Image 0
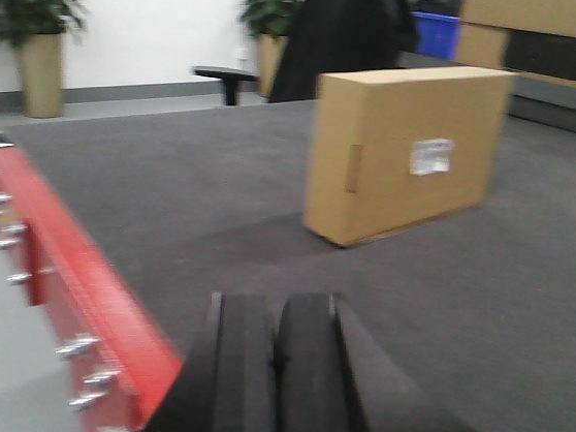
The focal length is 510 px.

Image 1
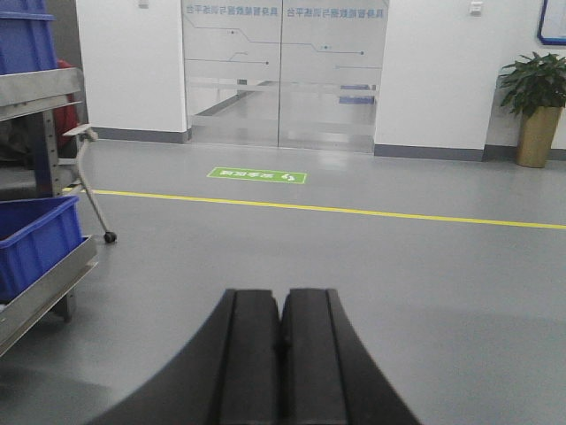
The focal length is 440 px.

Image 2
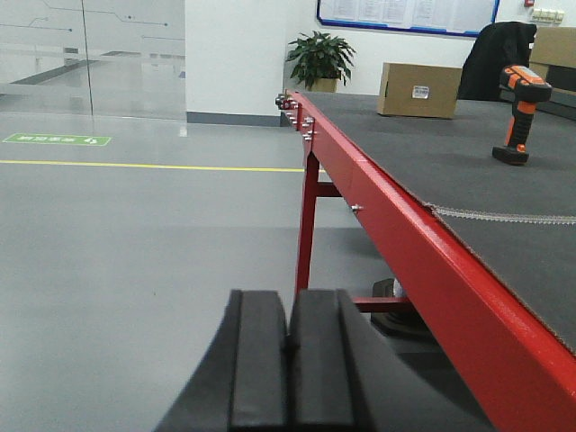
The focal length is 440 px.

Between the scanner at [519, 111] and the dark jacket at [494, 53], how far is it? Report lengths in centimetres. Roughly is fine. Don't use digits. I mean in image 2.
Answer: One hundred fifty-three centimetres
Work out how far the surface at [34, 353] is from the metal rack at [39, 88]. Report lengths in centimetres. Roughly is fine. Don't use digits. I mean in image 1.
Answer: Eighty-six centimetres
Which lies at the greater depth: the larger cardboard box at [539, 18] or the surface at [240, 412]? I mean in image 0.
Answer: The larger cardboard box at [539, 18]
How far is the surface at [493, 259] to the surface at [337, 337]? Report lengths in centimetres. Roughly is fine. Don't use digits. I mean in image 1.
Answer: Two hundred thirty-four centimetres
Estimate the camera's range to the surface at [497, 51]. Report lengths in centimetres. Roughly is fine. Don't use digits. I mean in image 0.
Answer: One hundred twenty-three centimetres
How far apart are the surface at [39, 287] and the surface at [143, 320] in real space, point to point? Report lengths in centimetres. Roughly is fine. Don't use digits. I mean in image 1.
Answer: Forty-eight centimetres
